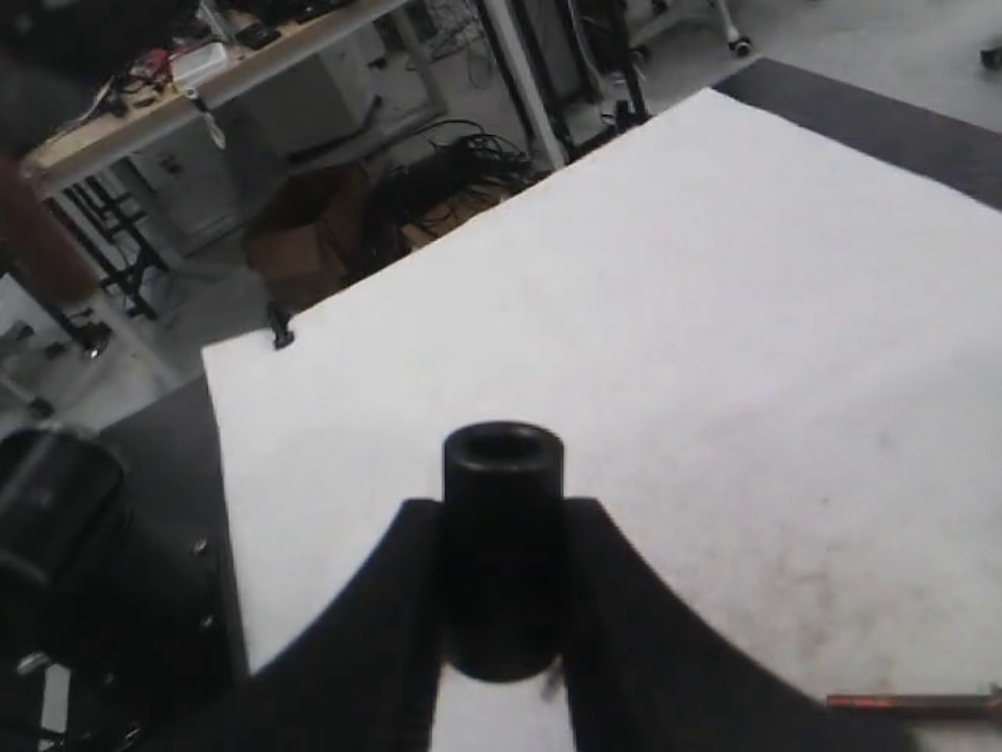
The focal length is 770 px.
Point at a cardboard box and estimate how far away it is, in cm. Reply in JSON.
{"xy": [301, 242], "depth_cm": 198.4}
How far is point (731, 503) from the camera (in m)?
0.453
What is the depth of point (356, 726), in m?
0.063
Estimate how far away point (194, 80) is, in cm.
157.4
